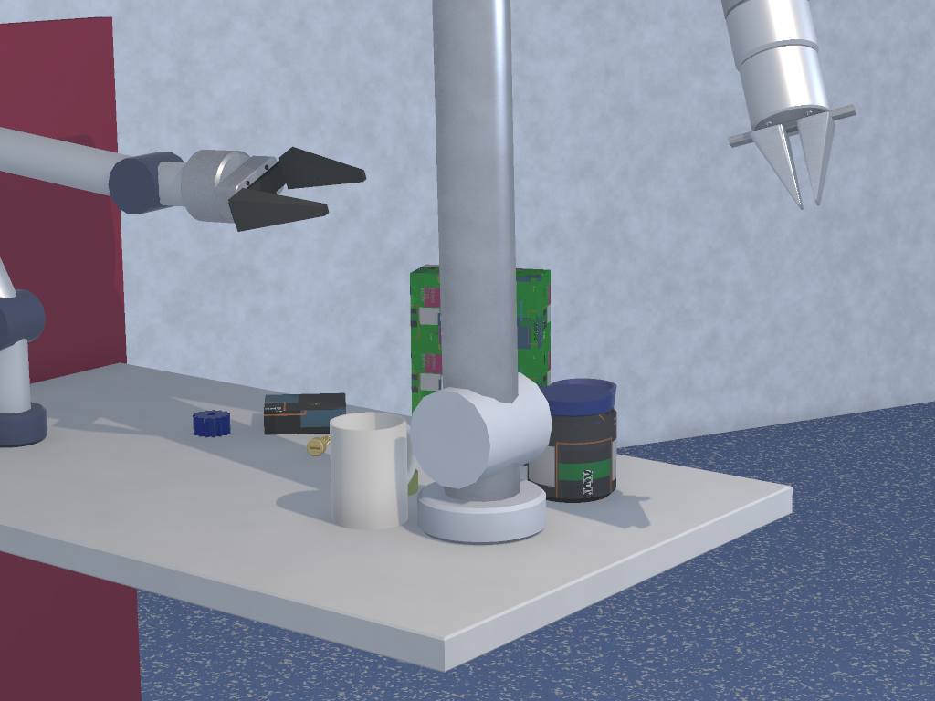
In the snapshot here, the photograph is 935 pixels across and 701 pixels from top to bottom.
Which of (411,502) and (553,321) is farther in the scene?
(553,321)

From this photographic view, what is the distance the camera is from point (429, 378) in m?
2.250

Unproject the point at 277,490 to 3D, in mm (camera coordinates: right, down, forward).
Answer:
(-191, 140, 2153)

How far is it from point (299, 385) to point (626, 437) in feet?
3.198

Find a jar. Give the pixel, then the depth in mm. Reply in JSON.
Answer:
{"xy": [578, 444], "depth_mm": 2083}

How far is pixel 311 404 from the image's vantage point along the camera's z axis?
7.843 ft

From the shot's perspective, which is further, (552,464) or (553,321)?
(553,321)

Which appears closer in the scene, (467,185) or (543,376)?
(467,185)

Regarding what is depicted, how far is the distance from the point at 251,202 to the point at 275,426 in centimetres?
35.3

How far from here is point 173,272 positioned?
505.0cm

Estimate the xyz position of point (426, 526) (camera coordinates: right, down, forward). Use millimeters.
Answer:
(-38, 163, 1991)

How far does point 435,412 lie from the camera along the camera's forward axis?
1.969 metres

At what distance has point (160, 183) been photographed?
2.203 metres

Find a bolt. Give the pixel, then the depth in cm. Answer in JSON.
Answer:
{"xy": [318, 445], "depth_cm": 227.7}

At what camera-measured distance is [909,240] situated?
606.9cm

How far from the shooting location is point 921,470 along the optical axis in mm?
5488

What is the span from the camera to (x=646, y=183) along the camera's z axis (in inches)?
221.36

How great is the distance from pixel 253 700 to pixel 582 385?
1.991m

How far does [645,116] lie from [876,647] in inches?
72.50
